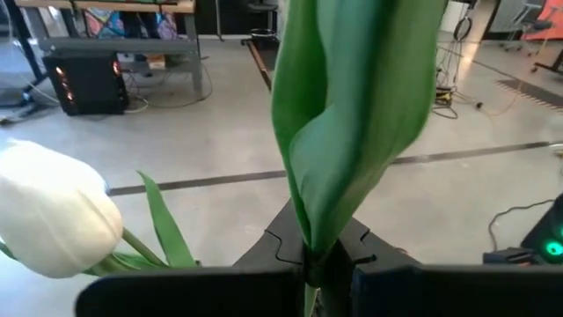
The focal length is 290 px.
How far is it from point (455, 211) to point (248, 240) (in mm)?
1328

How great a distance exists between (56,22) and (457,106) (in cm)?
398.6

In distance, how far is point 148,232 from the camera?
4.965 ft

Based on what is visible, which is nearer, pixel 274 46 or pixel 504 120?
pixel 504 120

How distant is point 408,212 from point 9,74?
3746mm

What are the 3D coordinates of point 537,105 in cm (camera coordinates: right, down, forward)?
(296.4, -62.9, 335.4)

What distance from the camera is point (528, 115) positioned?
3118 mm

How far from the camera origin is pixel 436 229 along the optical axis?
1.687 metres

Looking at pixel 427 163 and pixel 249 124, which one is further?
pixel 249 124

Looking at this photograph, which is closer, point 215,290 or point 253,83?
point 215,290

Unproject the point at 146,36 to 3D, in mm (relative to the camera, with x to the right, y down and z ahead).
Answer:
(-1292, -1117, 2599)

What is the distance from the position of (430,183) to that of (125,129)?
241.9cm

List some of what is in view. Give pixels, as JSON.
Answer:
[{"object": "held leaf", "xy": [353, 114]}]

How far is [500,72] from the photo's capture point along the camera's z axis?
14.033ft

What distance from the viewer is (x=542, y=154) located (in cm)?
247.6

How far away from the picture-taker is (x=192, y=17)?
2512mm

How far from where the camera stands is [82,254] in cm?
10.1

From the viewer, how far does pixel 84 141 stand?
7.028ft
